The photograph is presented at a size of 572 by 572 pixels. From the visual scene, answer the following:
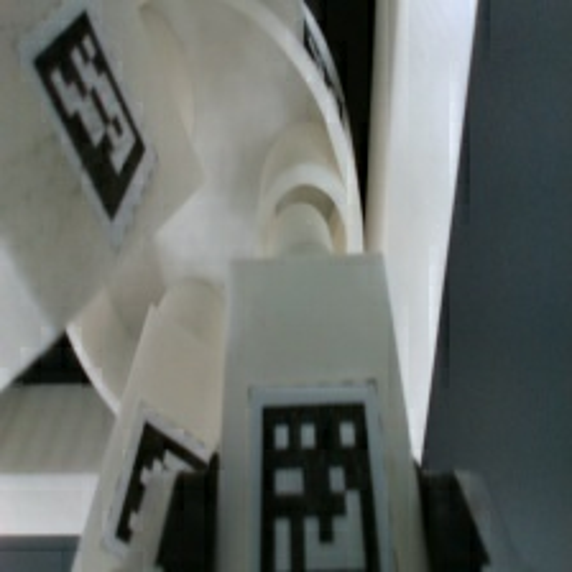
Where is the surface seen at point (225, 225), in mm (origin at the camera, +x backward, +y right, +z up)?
(-150, -24, 12)

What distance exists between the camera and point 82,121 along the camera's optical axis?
7.7cm

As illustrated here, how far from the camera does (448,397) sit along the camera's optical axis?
180mm

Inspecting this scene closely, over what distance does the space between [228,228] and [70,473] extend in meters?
0.083

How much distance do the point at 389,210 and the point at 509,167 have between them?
0.059m

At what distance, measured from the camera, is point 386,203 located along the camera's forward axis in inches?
4.63

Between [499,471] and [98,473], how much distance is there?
179 millimetres

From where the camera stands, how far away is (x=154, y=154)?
9.8cm

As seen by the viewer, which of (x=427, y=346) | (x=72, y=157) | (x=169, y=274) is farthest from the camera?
(x=169, y=274)

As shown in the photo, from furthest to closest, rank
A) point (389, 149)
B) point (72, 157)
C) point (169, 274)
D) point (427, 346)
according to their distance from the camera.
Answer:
point (169, 274)
point (427, 346)
point (389, 149)
point (72, 157)

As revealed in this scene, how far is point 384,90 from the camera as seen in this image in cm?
11.0

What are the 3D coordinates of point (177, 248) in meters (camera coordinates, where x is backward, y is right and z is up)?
(-0.153, -0.043, 0.007)

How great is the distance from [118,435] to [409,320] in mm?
92

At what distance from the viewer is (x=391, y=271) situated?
125mm

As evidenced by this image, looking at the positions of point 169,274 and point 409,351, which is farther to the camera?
point 169,274

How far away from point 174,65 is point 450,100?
0.267 ft

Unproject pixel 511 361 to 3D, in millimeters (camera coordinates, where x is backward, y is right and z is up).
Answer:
(-174, 95, -19)

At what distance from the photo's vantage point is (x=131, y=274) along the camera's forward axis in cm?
15.6

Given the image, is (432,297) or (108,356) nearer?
(432,297)

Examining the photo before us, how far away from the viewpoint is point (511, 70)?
5.37 inches

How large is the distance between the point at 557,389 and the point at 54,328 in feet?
0.638

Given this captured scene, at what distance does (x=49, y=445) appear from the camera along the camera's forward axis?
6.54 inches

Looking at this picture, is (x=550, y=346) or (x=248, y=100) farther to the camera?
(x=550, y=346)
